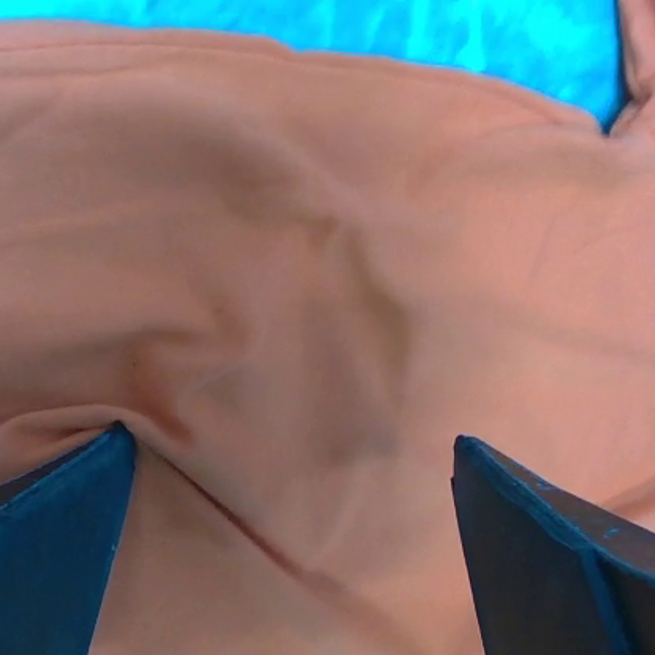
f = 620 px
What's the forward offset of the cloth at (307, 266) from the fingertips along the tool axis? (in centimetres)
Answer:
4.4 centimetres
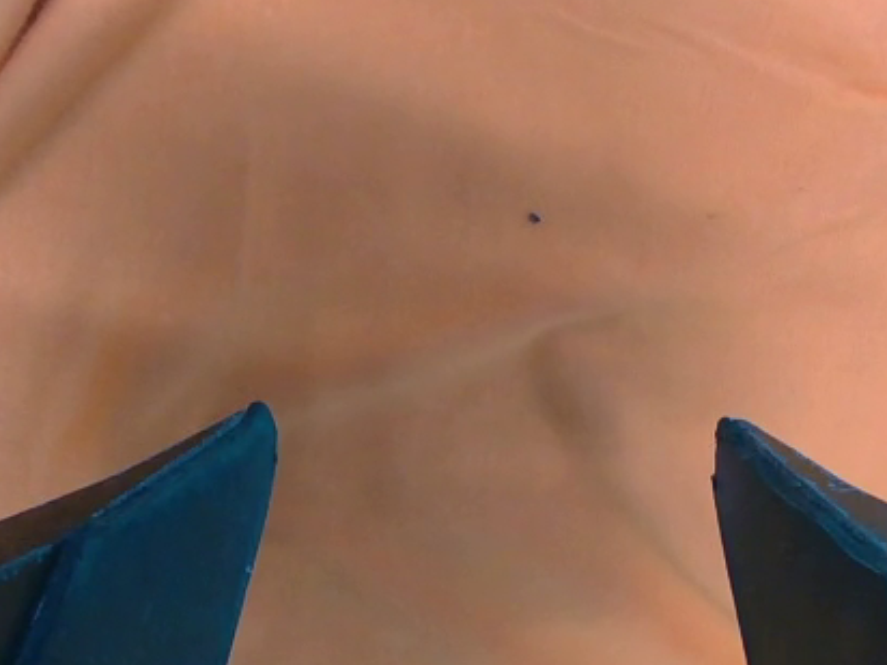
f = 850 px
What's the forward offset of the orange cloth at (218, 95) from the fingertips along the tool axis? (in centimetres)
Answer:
5.3 centimetres
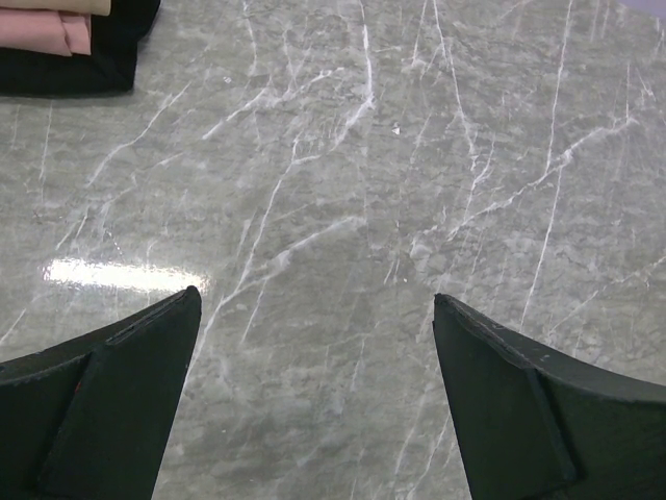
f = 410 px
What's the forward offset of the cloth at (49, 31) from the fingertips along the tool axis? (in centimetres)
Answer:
22.5 centimetres
